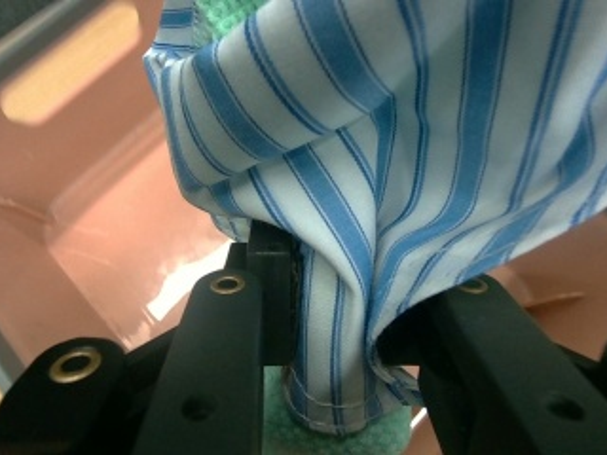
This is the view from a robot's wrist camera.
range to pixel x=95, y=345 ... 6.3 cm
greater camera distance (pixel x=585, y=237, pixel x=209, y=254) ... Pixel x=209, y=254
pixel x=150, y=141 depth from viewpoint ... 26.7 cm
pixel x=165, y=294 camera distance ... 23.8 cm
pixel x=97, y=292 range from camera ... 24.1 cm
